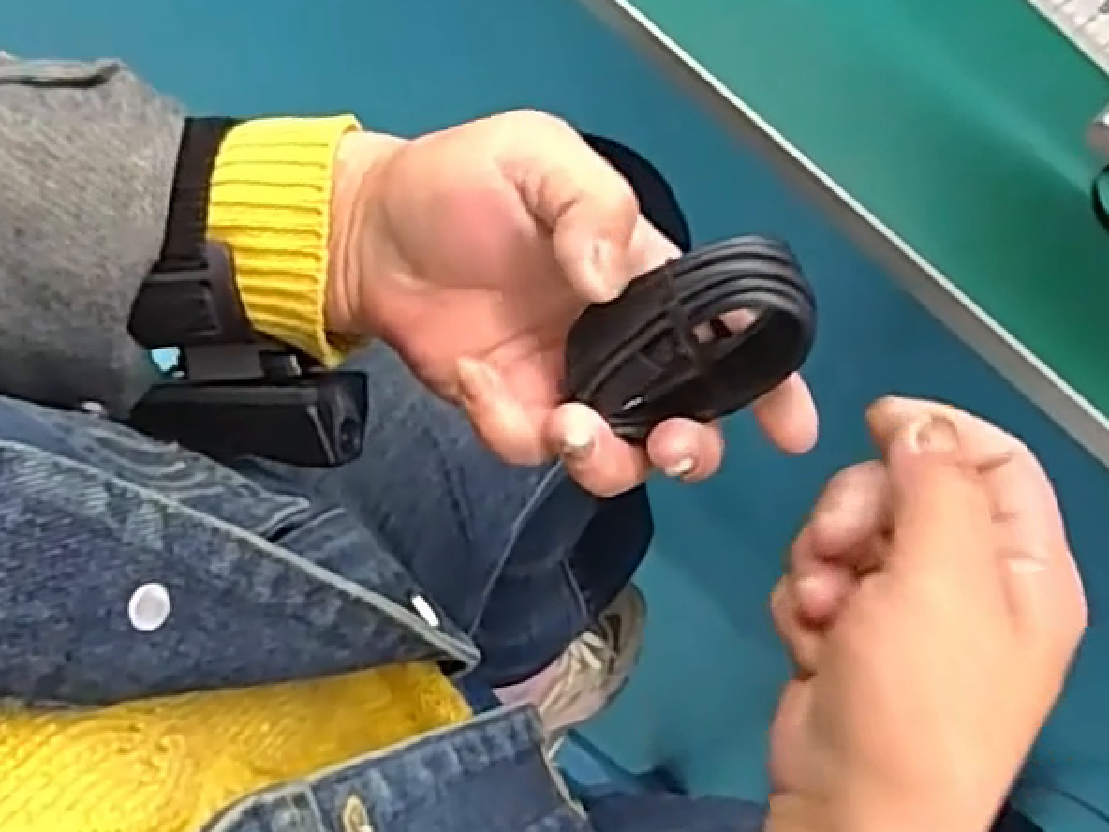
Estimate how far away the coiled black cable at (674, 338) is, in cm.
28.5
